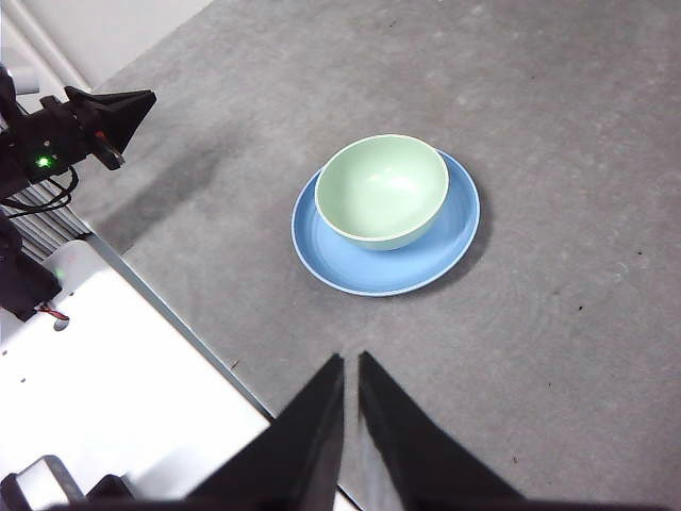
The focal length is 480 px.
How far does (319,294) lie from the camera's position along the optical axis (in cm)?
49.6

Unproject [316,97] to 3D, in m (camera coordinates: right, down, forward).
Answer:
(-0.044, -0.213, 0.655)

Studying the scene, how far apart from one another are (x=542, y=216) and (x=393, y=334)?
0.195m

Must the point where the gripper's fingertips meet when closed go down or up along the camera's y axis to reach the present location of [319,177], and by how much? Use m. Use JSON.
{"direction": "up", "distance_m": 0.109}

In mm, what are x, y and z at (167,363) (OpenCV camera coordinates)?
(-183, 111, 487)

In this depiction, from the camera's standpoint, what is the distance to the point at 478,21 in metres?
0.669

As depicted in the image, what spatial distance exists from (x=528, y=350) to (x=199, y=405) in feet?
1.009

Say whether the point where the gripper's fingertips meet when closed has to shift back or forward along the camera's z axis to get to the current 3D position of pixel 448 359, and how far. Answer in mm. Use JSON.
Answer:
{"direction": "forward", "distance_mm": 310}

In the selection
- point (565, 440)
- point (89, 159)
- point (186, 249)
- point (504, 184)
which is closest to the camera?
point (565, 440)

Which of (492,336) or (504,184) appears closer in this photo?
(492,336)

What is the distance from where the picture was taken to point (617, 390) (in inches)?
15.49

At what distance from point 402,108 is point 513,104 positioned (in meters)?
0.133

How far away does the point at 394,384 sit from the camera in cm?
10.4

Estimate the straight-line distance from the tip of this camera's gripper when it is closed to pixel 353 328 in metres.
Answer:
0.347

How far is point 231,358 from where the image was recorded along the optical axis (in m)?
0.478

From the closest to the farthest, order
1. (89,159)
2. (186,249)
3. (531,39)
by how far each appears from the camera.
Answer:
(186,249) → (531,39) → (89,159)

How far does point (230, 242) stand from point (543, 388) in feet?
1.176

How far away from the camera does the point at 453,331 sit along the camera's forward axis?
17.53 inches

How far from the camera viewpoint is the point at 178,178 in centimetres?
62.5

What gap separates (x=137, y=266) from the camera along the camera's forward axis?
56.2cm

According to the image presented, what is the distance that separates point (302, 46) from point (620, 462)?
648mm

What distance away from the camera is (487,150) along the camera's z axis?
549 millimetres

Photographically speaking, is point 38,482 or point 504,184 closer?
point 38,482

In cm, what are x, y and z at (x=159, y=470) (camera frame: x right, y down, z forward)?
(-17.1, 19.4, 43.3)

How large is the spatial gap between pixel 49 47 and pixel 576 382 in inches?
56.99

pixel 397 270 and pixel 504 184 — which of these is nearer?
pixel 397 270

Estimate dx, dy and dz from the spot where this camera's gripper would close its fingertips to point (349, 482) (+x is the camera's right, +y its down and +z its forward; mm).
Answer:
(-1, 160, 276)
